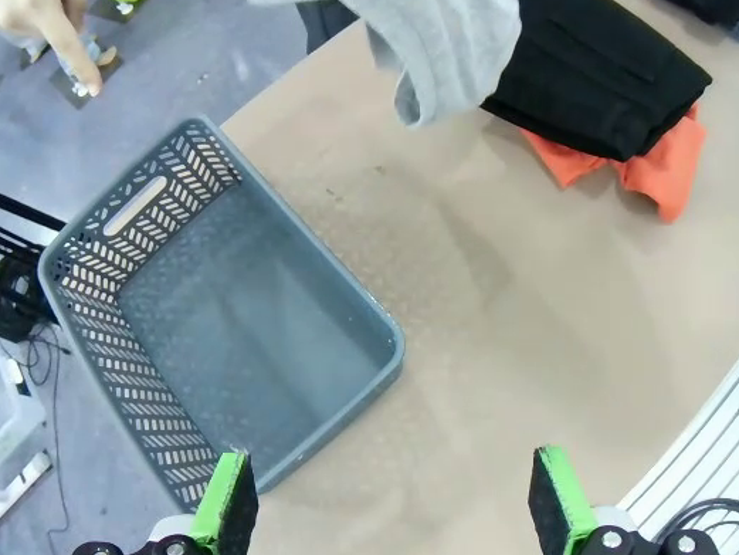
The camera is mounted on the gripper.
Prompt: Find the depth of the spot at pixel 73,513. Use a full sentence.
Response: The photo places the spot at pixel 73,513 at a depth of 53.2 in.

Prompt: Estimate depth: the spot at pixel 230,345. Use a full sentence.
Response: The range from the camera to the spot at pixel 230,345 is 19.8 in.

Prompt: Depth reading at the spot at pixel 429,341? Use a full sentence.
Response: Looking through the camera, the spot at pixel 429,341 is about 18.8 in away.

